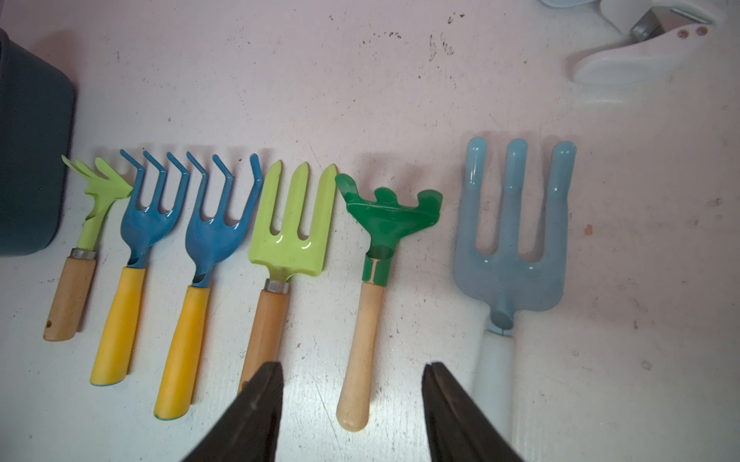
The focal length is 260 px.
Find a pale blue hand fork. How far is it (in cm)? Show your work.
Location: (515, 284)
Edges: (503, 330), (521, 139)
Span in the image = √((521 - 503)² + (330 - 139)²) = 192 px
Real span ≈ 11.6 cm
Distance = focal length · real span / span in the image = 260 · 11.6 / 192 = 15.7 cm
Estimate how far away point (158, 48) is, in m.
0.30
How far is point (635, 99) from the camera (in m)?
0.17
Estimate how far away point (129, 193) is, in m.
0.28
